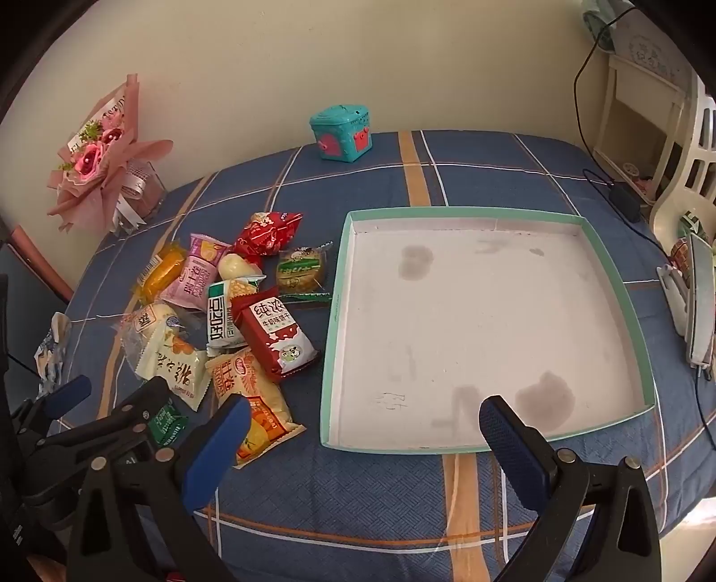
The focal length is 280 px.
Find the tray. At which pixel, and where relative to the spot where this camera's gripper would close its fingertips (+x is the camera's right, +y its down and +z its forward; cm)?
[487,326], offset (10.8, -2.6, 9.5)

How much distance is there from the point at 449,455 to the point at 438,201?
284 millimetres

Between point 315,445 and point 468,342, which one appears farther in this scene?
point 468,342

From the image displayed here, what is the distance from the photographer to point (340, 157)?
40.2cm

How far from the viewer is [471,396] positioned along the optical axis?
0.649 feet

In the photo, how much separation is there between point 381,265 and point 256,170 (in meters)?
0.365

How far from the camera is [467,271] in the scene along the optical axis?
25.7 centimetres

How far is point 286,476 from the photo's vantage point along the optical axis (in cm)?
18.3

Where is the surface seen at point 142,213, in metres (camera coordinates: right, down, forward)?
(-0.509, -0.236, 0.452)

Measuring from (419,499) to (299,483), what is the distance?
9.2cm

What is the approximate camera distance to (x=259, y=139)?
487mm

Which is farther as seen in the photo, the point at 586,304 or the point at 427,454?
the point at 586,304

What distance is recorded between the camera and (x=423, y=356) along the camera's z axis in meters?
0.221

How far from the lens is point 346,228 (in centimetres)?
27.6

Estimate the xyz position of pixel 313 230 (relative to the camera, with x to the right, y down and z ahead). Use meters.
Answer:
(-0.060, -0.103, 0.321)

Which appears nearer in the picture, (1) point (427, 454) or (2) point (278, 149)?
(1) point (427, 454)

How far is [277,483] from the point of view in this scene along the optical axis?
18.1cm

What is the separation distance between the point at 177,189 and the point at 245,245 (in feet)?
1.501
